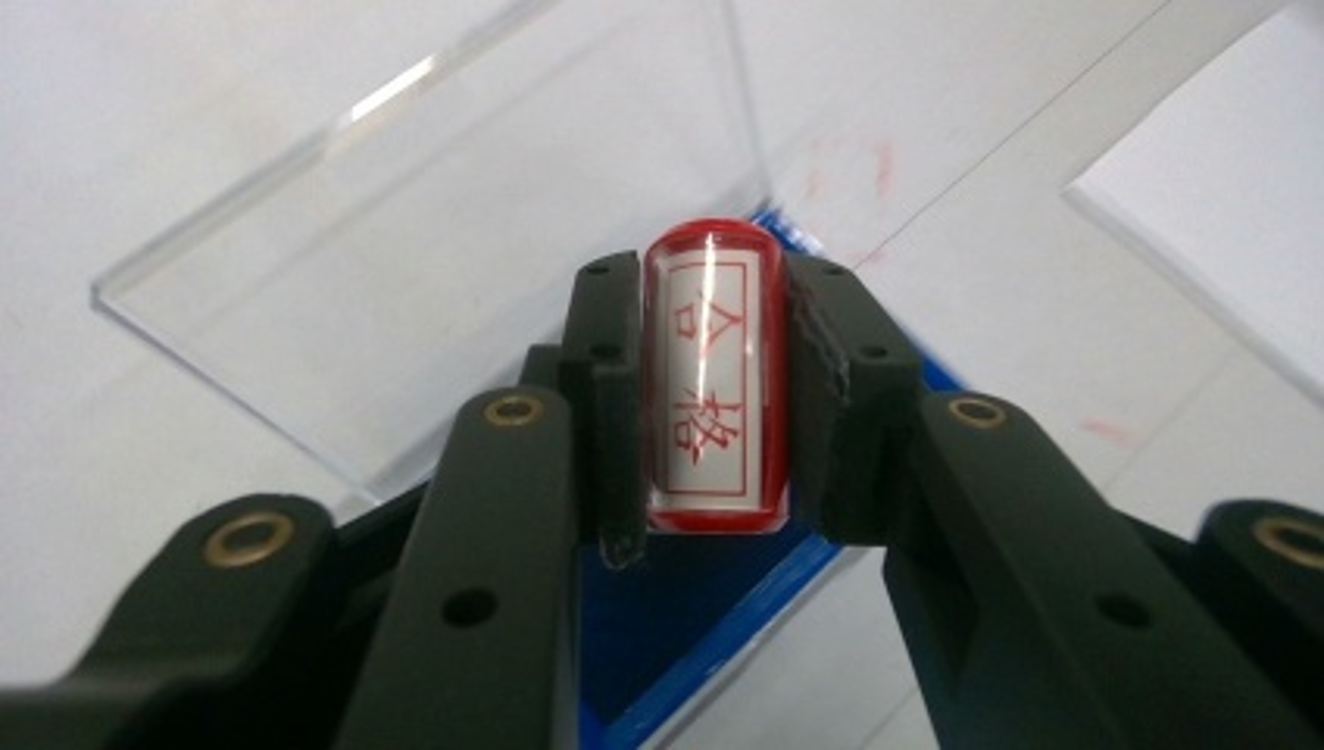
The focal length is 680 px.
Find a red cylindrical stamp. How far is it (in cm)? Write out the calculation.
Position in the image: (713, 273)
Endpoints: (715, 220), (715, 529)
Apparent span = 529 − 220 = 309 px
Real span ≈ 4.8 cm
Depth = focal length × real span / apparent span = 680 × 4.8 / 309 = 10.6 cm
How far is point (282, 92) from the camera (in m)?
0.24
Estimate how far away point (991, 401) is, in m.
0.08
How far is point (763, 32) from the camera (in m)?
0.24
